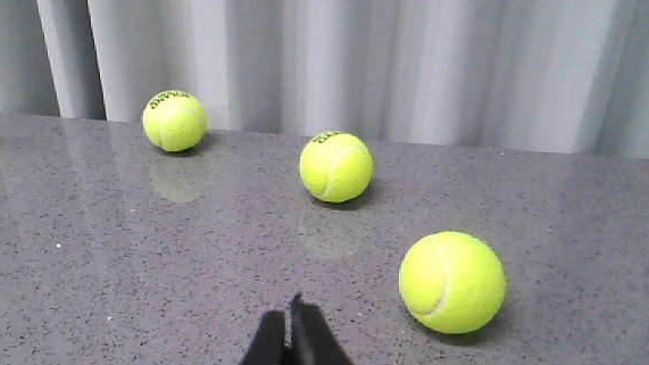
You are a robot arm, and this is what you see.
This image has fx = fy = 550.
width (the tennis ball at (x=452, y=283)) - 0.066 m
